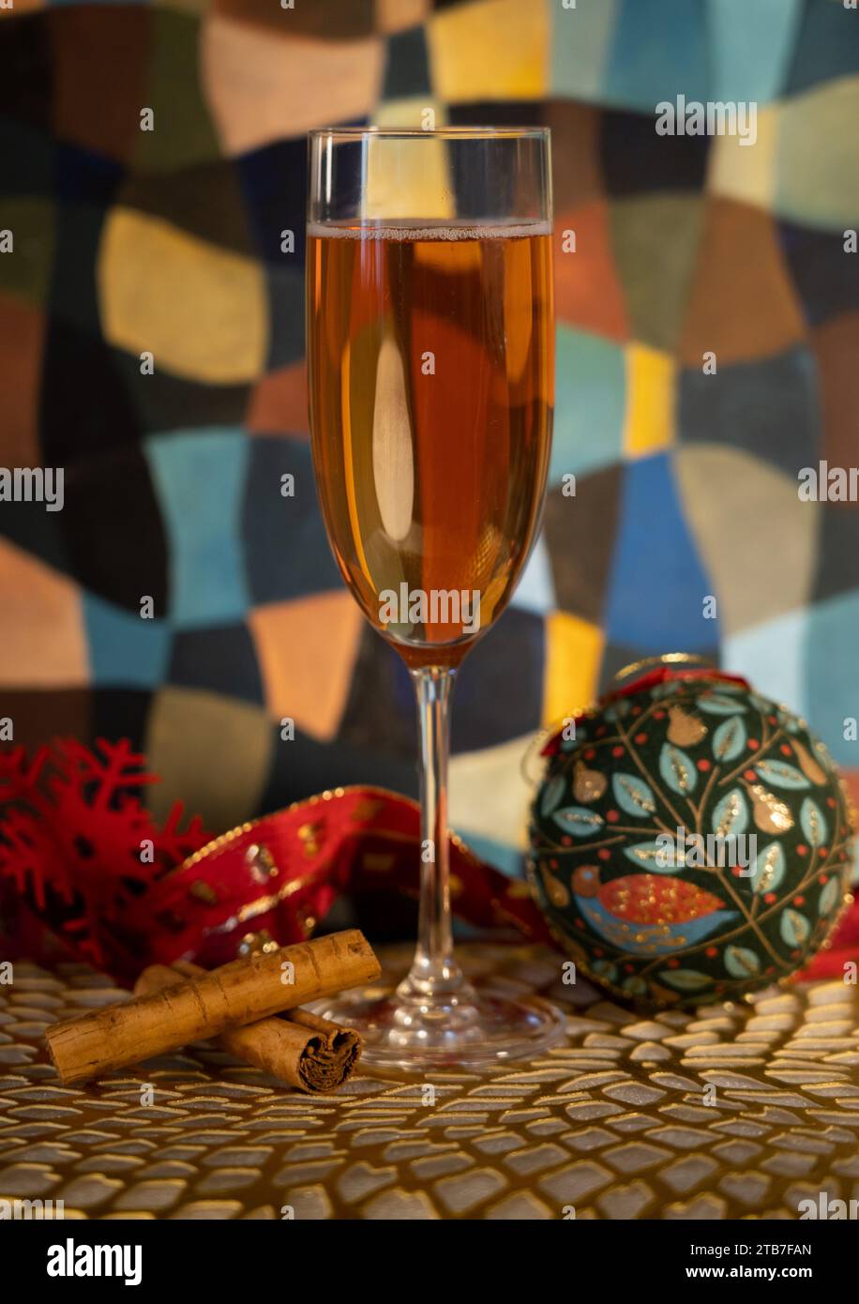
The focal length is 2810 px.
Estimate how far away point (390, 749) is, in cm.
77.1
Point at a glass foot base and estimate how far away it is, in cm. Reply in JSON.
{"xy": [446, 1026], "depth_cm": 65.5}
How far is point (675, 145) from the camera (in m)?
0.754
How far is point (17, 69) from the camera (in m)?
0.746
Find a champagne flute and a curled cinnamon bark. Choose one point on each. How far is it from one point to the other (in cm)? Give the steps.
Champagne flute: pixel (430, 474), depth ≈ 62.0 cm
Curled cinnamon bark: pixel (278, 1039), depth ≈ 62.9 cm
Offset across the image ≈ 13.1 cm
Depth offset = 62.9 − 62.0 = 0.9 cm
Straight-line distance = √(offset across the image² + depth offset²) = √(13.1² + 0.9²) = 13.1 cm
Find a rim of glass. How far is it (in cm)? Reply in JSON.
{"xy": [430, 134], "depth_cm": 61.7}
